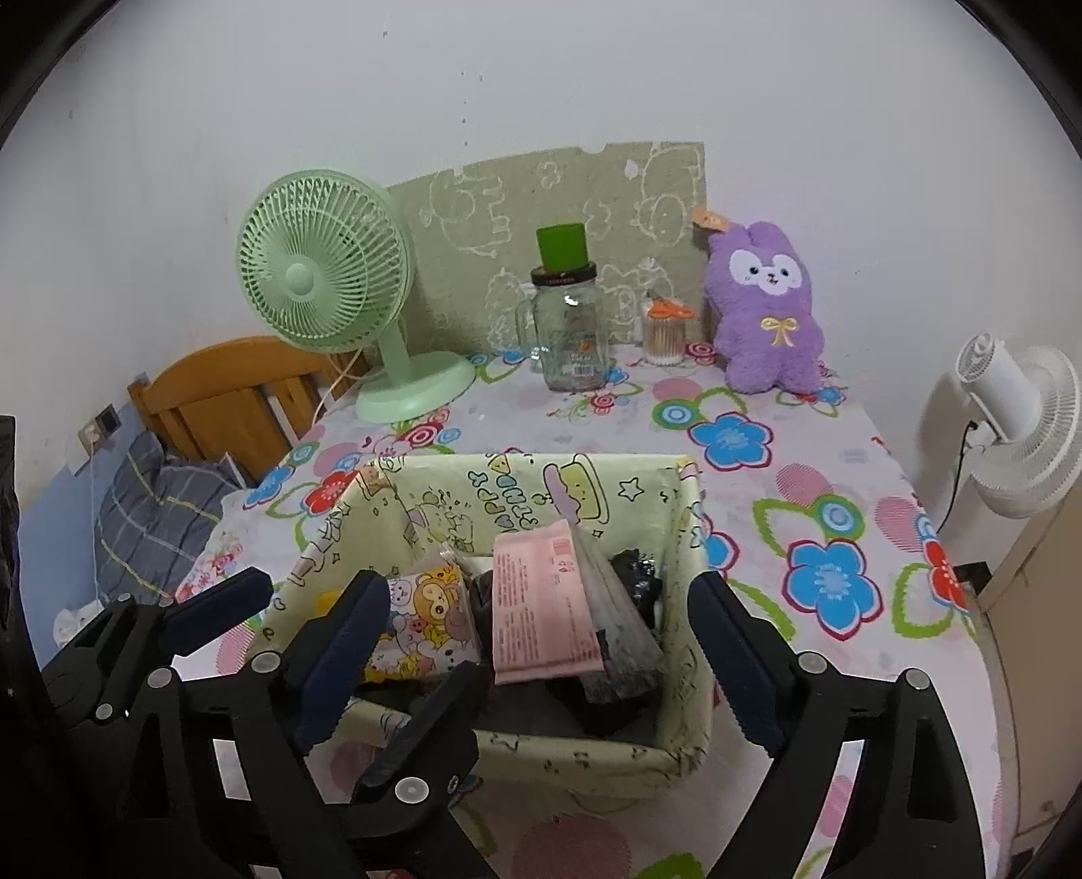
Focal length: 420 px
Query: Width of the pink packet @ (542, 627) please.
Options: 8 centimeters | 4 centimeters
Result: 4 centimeters
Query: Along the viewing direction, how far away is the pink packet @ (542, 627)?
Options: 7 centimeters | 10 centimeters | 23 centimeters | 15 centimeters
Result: 15 centimeters
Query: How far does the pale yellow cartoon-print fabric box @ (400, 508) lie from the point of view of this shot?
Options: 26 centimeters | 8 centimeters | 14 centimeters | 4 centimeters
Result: 26 centimeters
